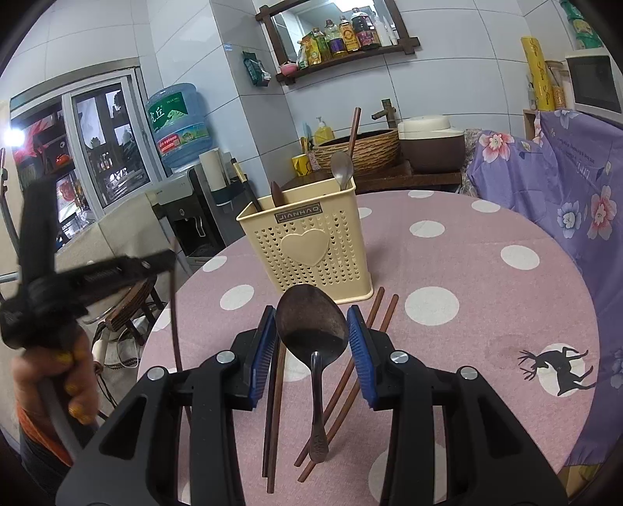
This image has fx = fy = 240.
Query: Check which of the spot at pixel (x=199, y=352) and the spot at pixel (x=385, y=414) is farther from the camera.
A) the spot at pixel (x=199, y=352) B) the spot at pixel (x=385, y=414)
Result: A
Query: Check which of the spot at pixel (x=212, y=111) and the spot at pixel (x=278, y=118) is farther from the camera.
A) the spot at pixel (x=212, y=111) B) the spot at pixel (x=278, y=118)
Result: B
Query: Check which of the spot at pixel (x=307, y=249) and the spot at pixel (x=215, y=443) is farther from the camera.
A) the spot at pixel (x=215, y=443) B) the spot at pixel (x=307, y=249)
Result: B
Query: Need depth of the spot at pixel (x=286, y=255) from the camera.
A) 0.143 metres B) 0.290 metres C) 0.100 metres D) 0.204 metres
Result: B
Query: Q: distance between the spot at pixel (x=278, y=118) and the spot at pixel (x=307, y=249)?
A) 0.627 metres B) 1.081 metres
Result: B
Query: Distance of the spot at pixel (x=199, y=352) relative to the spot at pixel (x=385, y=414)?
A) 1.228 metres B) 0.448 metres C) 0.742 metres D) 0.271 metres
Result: D
